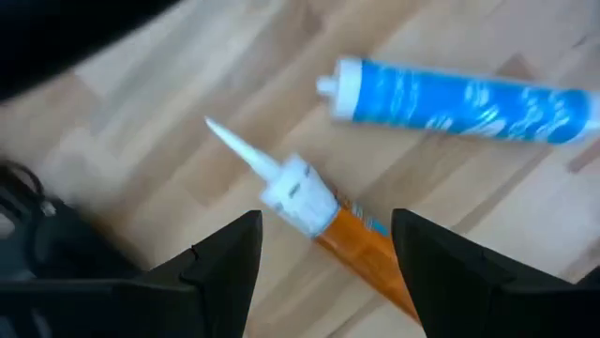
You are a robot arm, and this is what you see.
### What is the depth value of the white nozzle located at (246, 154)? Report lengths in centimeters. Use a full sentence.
The white nozzle located at (246, 154) lies at roughly 26.3 centimeters from the camera.

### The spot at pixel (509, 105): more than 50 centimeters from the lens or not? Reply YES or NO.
NO

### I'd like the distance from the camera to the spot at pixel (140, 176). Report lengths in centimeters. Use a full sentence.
Along the camera's viewing axis, the spot at pixel (140, 176) is 27.4 centimeters out.

